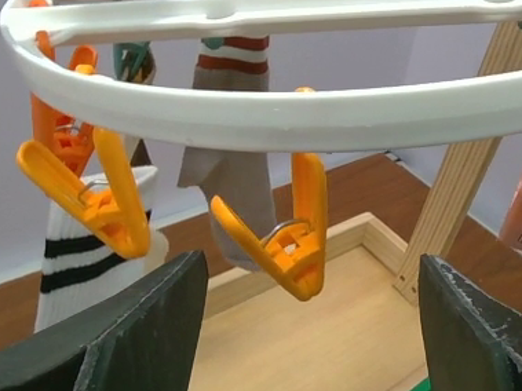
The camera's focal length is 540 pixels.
sideways alignment to the orange peg at <284, 237> (cm)	1 to the left
remaining stroke from the gripper tips to the orange peg at <284, 237> (cm)	2
